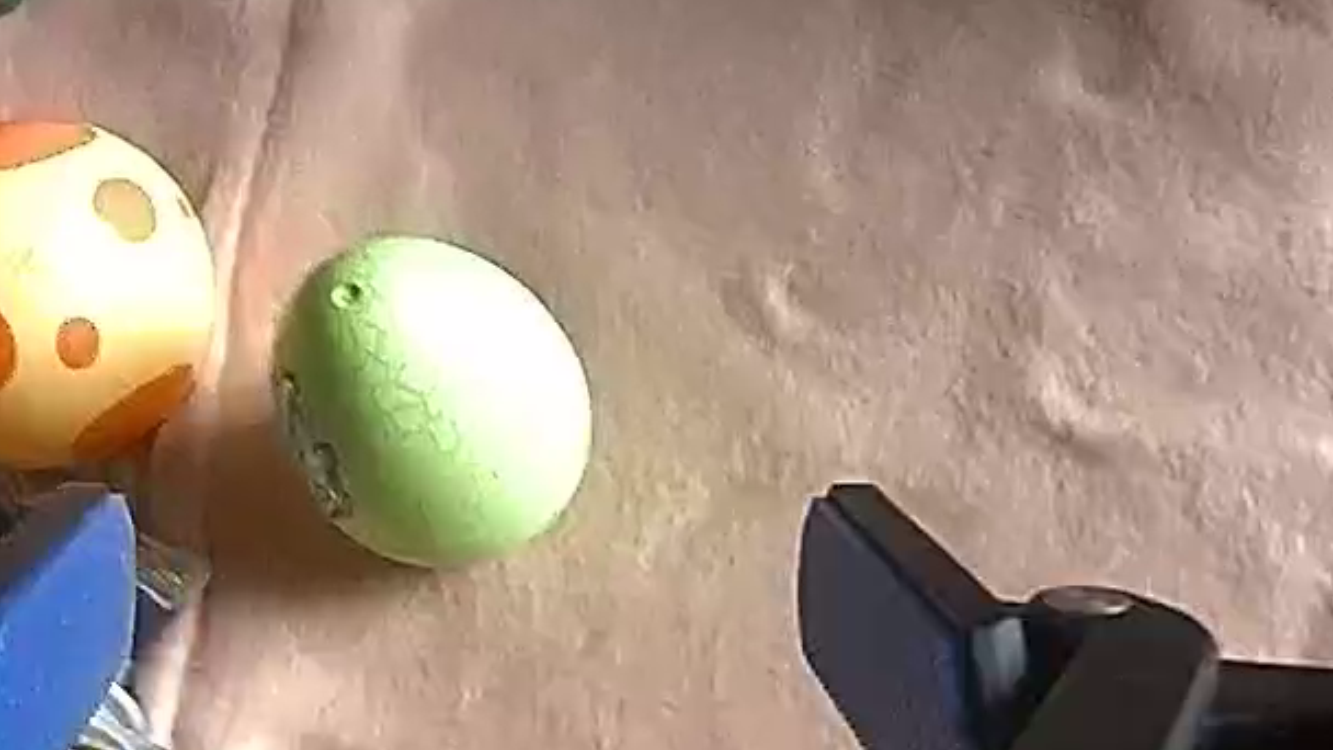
Prompt: In the robot's view, is the green egg located at (433, 395) narrower than 100 millimetres? True or false?
Response: True

Prompt: The beige cloth located at (1299, 178) is the goal: which vertical direction on screen gets the green egg located at (433, 395) there?
Response: up

Prompt: Would a person carrying the beige cloth located at (1299, 178) over to the green egg located at (433, 395) have to move it toward the right or the left side of the photo?
Response: left

